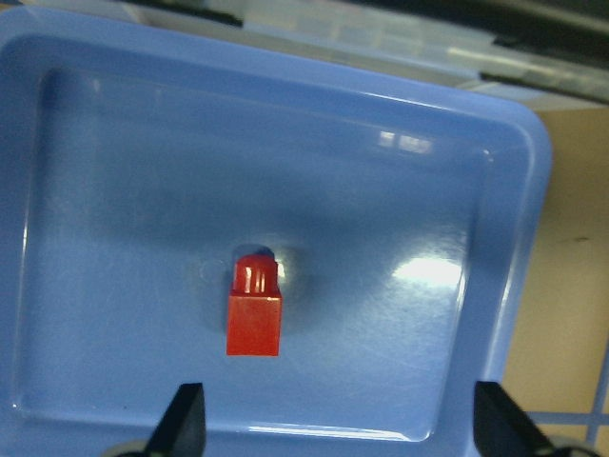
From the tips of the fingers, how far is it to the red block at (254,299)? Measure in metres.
0.104

